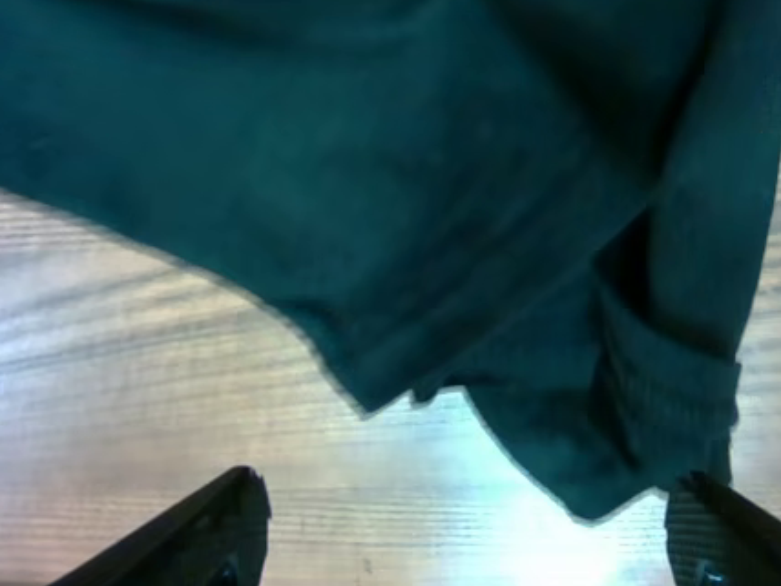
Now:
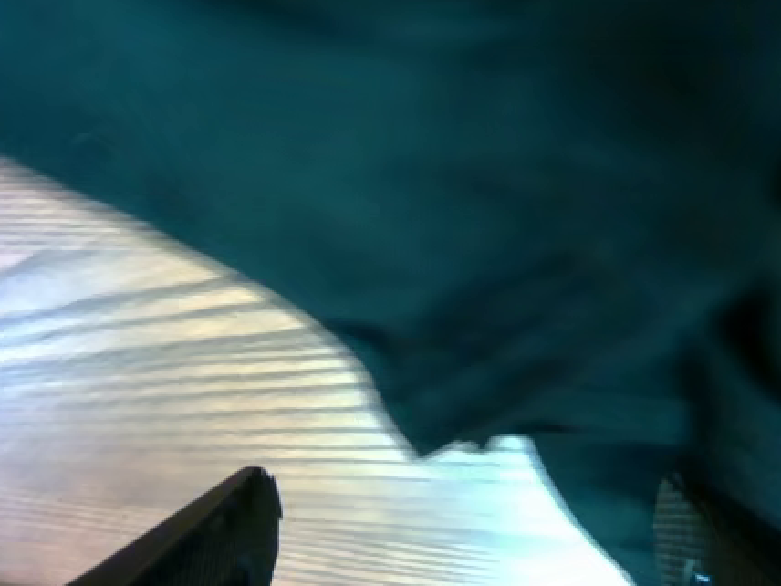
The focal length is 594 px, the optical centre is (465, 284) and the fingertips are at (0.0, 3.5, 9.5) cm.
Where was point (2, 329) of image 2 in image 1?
out of view
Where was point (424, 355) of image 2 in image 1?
[365, 322]
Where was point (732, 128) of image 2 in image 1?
[605, 102]
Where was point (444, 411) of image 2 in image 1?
[384, 373]
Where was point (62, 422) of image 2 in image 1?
[35, 418]
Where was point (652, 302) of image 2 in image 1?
[552, 258]
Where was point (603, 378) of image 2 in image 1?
[521, 328]
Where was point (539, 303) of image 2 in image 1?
[457, 268]
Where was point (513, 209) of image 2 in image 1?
[427, 185]
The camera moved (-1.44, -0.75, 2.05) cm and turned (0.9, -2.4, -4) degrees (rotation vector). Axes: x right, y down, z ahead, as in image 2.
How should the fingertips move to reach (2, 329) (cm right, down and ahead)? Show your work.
Same point in image 1: out of view, so can't triangulate
Estimated depth ≈ 22.5 cm
Right of the camera ≈ -17.8 cm
Down from the camera ≈ 1.7 cm
From the fingertips = (right, down, depth) - fingertips = (-17.8, 1.7, 22.5) - (0.0, 3.5, 9.5) = (-17.8, -1.8, 13.0) cm
Between the fingers? no
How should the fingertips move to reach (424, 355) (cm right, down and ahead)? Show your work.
Same point in image 1: (365, 322)
Lens distortion: small
With the camera's turn undone = (365, 322) rotated by (-0.9, 2.4, 4) degrees = (388, 325)
Shift in x = 388 - 424 = -36 px
Pixels from centre = 388 - 465 = -77 px
Depth = (focal length × move right - pixels from centre × move ahead) / shift = (594 × (-1.44) - (-77) × 2.05) / (-36) = (-855.36 - (-157.85)) / (-36) = -697.51 / (-36) = 19.4 cm
Right of the camera = (x - centre x) × depth / focal length = (424 - 465) × 19.4 / 594 = -1.3 cm
Down from the camera = (y - centre y) × depth / focal length = (355 - 284) × 19.4 / 594 = 2.3 cm
From the fingertips = (right, down, depth) - fingertips = (-1.3, 2.3, 19.4) - (0.0, 3.5, 9.5) = (-1.3, -1.2, 9.9) cm
Between the fingers? no
